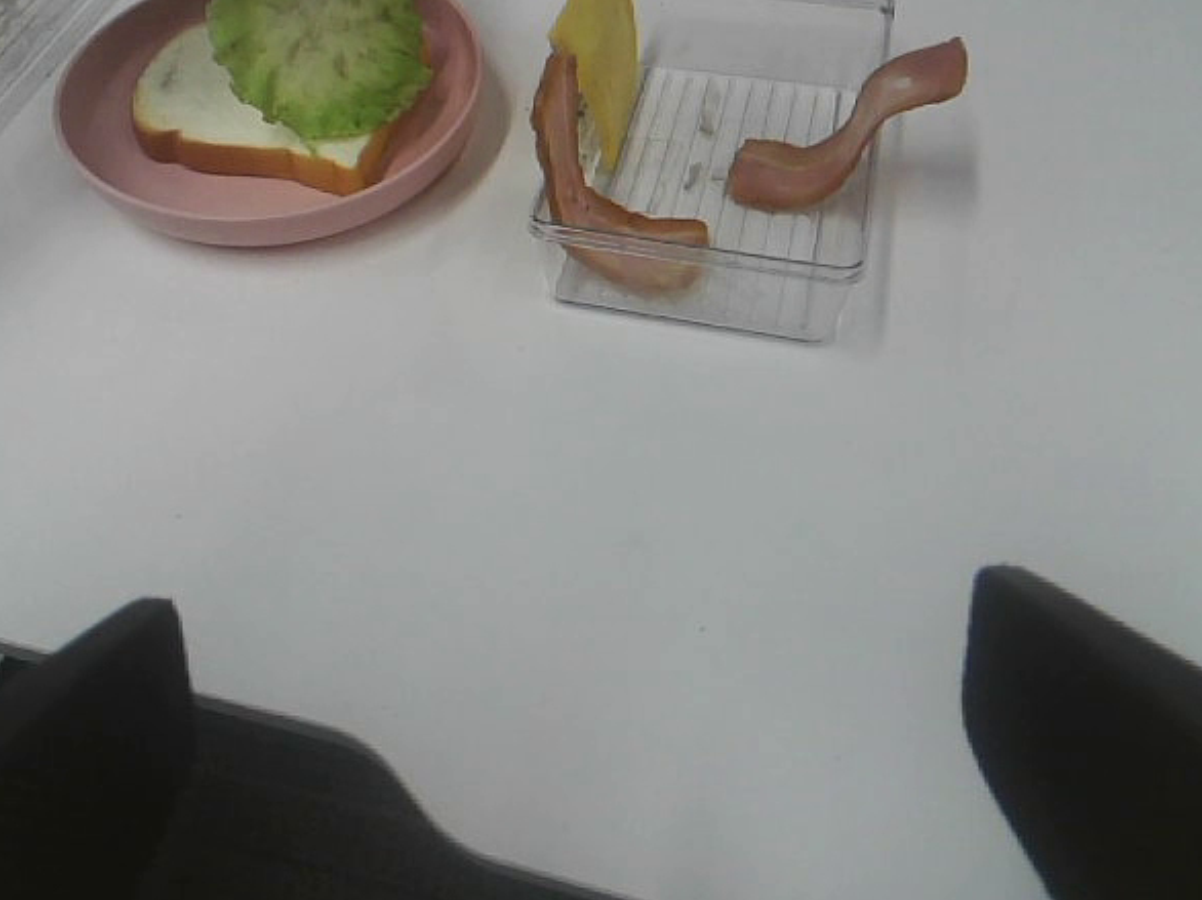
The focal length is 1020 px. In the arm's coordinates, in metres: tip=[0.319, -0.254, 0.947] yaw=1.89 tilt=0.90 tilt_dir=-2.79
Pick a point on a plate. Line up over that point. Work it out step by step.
Plate: at (222, 210)
Spot straight below the gripper: (581, 861)
Gap right in the picture ≈ -0.159 m
Gap up in the picture ≈ 0.278 m
Picture right, in the arm's axes = (cos(yaw), sin(yaw)) = (cos(1.89), sin(1.89)) = (-0.314, 0.949)
Picture up, in the arm's axes = (-sin(yaw), cos(yaw)) = (-0.949, -0.314)
Move = gap right × picture right + gap up × picture up = -0.159 × (-0.314, 0.949) + 0.278 × (-0.949, -0.314) = (-0.214, -0.238) m
Target = tip + move = (0.319, -0.254) + (-0.214, -0.238) = (0.105, -0.492) m
Distance to move = √((-0.214)² + (-0.238)²) = 0.320 m
Lined up already (within 0.02 m)? 0.320 ≥ 0.02, so no
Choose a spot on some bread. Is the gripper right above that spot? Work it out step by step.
Bread: at (189, 121)
Spot straight below the gripper: (581, 861)
Gap right in the picture ≈ -0.176 m
Gap up in the picture ≈ 0.318 m
Picture right, in the arm's axes = (cos(yaw), sin(yaw)) = (cos(1.89), sin(1.89)) = (-0.314, 0.949)
Picture up, in the arm's axes = (-sin(yaw), cos(yaw)) = (-0.949, -0.314)
Move = gap right × picture right + gap up × picture up = -0.176 × (-0.314, 0.949) + 0.318 × (-0.949, -0.314) = (-0.247, -0.267) m
Target = tip + move = (0.319, -0.254) + (-0.247, -0.267) = (0.072, -0.521) m
Distance to move = √((-0.247)² + (-0.267)²) = 0.364 m
Lined up (within 0.02 m)? 0.364 ≥ 0.02, so no
